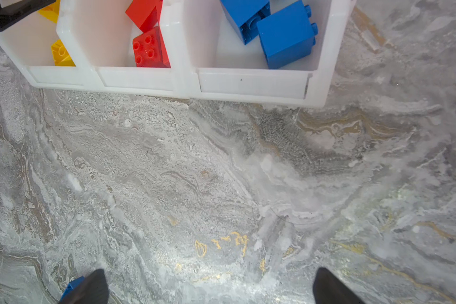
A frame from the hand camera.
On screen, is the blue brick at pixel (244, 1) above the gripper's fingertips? Yes.
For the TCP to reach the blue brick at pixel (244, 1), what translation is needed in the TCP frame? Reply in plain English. You'd move 0.035 meters right, 0.114 meters up and 0.170 meters forward.
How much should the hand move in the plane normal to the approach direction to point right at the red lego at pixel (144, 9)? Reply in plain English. To line the gripper up with the red lego at pixel (144, 9) in its own frame, it should move 0.071 meters left and 0.114 meters up.
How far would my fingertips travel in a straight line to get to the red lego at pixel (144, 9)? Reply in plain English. My estimate: 0.275 meters.
